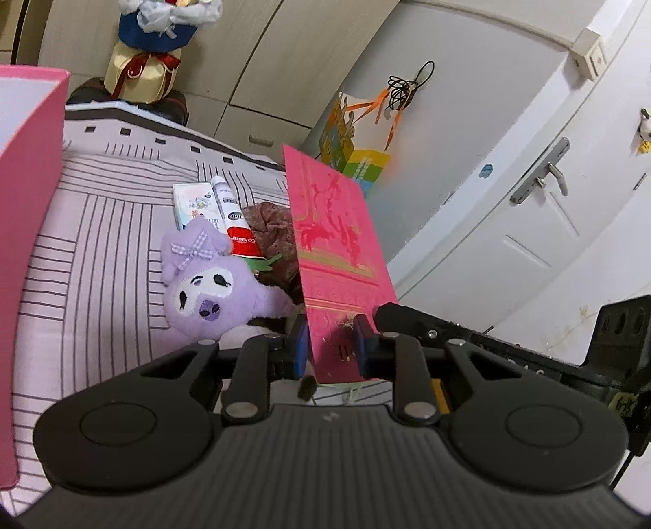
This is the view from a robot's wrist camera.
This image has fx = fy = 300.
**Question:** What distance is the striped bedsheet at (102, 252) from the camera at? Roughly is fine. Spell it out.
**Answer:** twenty-one centimetres

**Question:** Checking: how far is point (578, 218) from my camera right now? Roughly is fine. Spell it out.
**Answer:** eighty-one centimetres

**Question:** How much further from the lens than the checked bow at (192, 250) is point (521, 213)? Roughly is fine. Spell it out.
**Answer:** forty-nine centimetres

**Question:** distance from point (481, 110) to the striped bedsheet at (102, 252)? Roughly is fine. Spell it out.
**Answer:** seventy-one centimetres

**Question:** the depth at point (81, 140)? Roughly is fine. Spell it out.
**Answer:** twenty-six centimetres

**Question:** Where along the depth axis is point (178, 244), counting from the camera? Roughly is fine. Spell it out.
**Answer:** twenty-two centimetres

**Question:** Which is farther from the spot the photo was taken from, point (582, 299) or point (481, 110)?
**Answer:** point (582, 299)

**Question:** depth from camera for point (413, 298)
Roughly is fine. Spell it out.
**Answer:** eighty-nine centimetres

